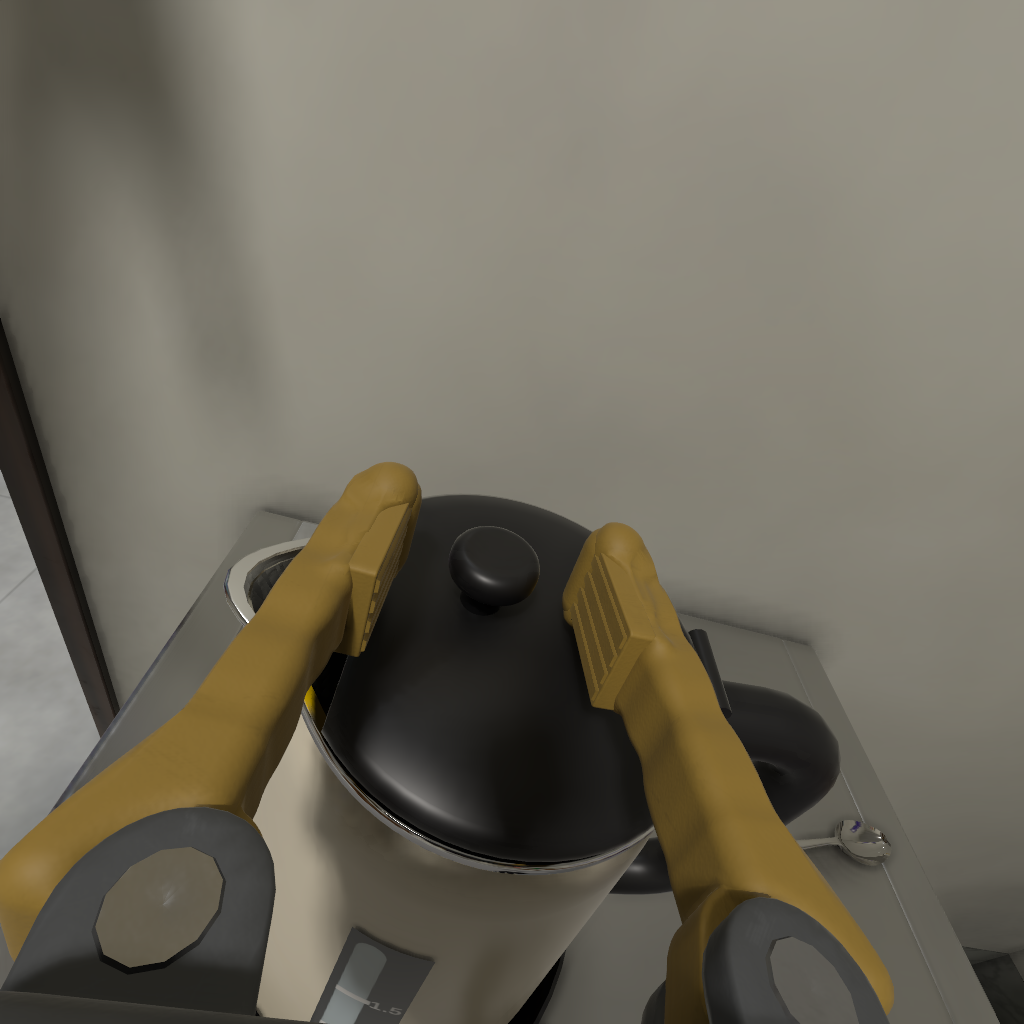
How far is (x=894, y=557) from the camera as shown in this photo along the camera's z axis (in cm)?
46.0

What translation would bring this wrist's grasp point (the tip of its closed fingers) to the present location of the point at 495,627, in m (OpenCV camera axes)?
(0.000, 0.022, 0.004)

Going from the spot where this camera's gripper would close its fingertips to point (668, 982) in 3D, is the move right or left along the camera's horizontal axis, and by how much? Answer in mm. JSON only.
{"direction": "right", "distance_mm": 24}

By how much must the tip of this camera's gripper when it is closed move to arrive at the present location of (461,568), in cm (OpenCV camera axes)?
(-0.8, 0.5, -0.7)

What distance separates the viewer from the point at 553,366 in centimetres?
36.6

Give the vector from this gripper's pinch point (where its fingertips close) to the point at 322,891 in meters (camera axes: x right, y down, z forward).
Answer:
(-0.045, 0.089, 0.000)

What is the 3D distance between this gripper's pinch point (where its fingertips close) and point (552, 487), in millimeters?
298

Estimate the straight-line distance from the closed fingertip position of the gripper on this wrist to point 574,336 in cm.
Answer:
25.5

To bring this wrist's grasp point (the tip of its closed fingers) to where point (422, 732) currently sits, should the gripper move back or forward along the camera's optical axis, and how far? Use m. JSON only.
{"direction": "back", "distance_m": 0.021}

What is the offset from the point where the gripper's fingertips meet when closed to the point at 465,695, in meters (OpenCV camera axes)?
(-0.007, 0.034, -0.013)

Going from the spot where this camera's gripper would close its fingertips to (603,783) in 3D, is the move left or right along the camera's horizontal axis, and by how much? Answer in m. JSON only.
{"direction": "right", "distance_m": 0.025}

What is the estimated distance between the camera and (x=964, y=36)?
0.254 m

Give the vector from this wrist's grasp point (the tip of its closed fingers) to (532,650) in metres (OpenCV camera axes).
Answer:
(0.009, 0.028, 0.002)

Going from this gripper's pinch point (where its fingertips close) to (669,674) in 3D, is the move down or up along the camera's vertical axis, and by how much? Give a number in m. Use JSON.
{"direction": "down", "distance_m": 0.021}

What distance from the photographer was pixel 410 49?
26.6cm

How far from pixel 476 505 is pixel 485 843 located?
10.3 cm

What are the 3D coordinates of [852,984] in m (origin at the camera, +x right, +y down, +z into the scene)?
(0.037, 0.051, 0.057)

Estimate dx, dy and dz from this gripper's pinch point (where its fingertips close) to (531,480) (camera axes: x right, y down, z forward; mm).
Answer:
(20, -34, 291)

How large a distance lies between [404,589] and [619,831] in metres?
0.078

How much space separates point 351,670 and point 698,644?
106 mm
